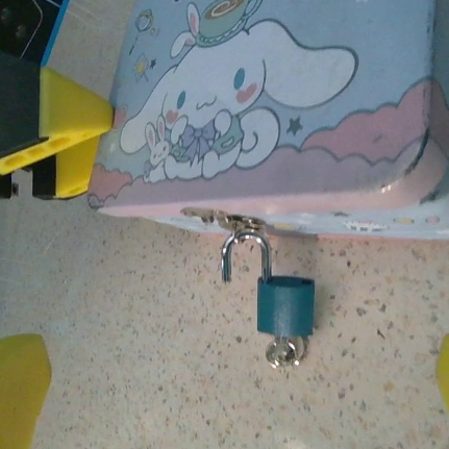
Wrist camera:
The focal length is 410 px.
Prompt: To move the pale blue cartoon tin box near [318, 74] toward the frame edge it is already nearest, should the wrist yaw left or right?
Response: left

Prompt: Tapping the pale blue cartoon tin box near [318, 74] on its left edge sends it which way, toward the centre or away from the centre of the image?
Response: away from the centre

